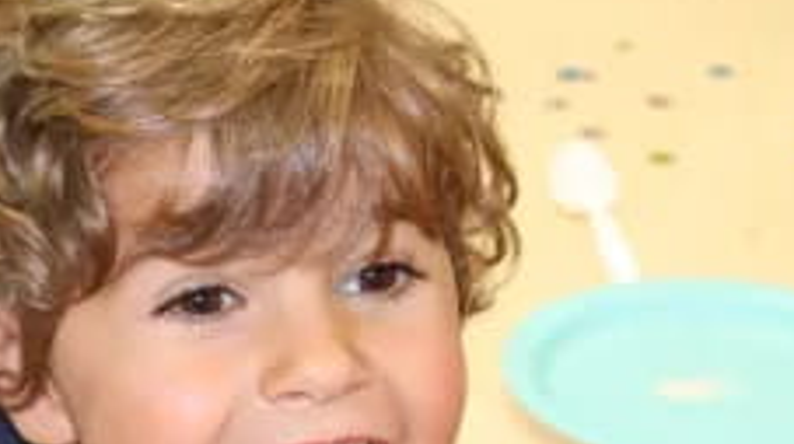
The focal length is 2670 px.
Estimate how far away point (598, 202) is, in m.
1.341
